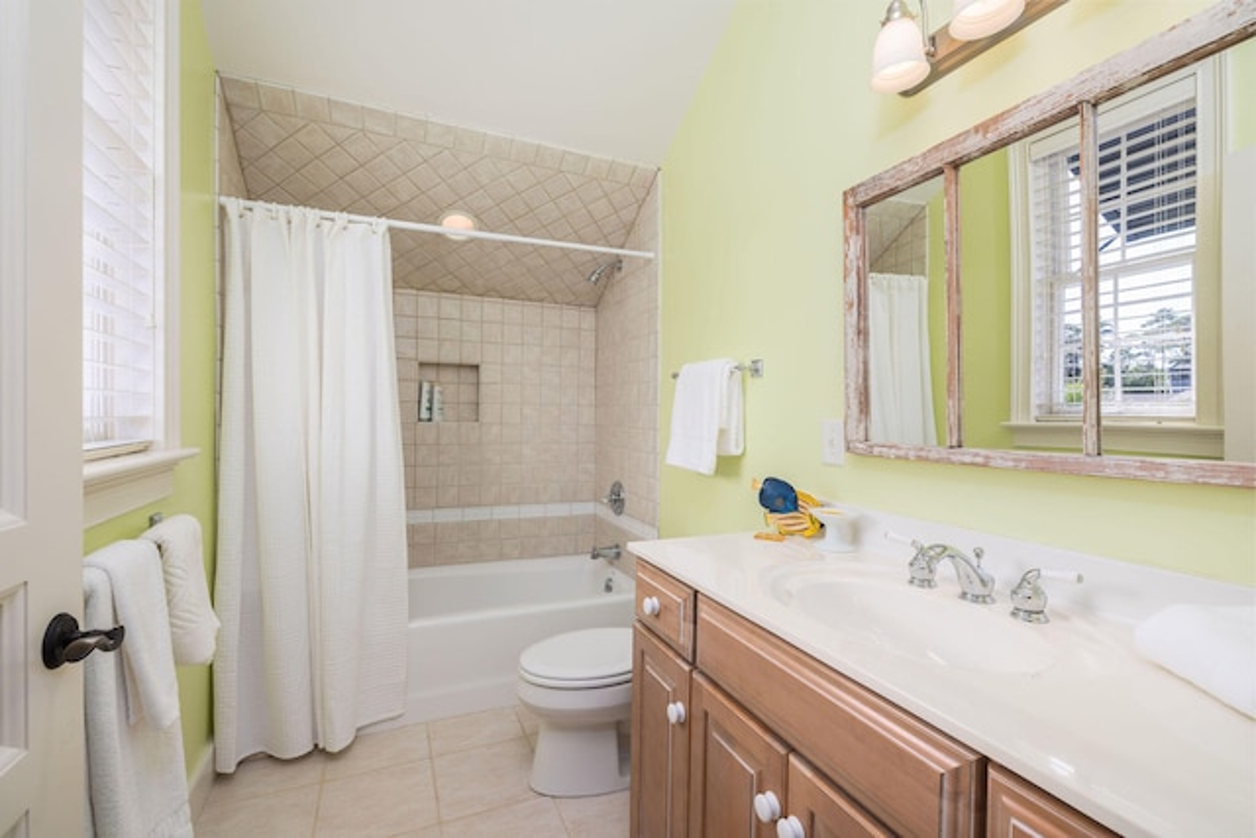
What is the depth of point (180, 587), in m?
1.073
